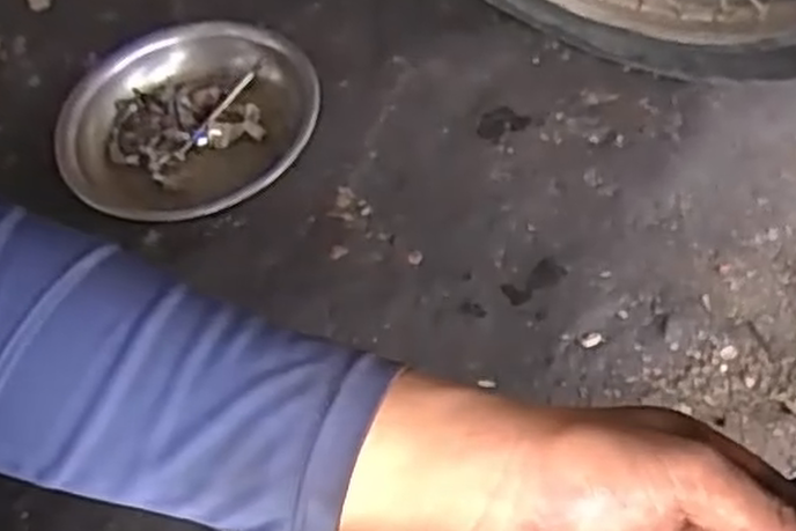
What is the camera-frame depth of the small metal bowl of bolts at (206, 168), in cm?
71.6
